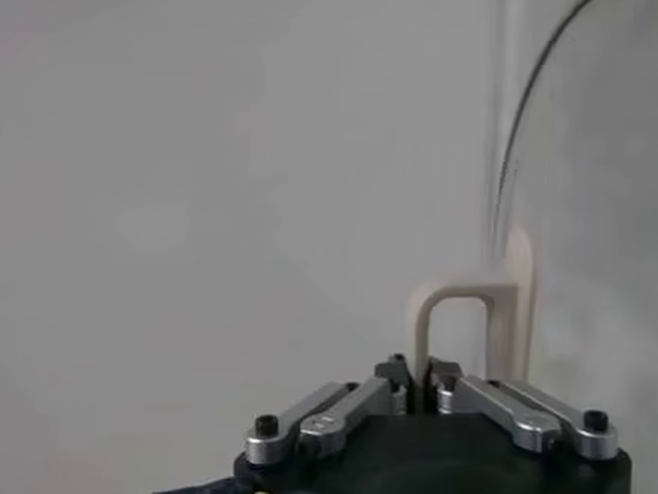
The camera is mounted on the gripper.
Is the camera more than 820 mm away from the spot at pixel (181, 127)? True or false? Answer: false
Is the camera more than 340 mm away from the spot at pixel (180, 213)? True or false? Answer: true
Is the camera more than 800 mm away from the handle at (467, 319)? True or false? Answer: false
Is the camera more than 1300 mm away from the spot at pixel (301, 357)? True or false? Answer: false
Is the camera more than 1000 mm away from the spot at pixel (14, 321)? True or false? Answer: false
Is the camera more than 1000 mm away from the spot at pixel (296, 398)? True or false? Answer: false
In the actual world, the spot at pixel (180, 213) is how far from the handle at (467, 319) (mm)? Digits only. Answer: 340
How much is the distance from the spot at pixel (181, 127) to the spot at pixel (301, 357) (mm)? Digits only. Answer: 282
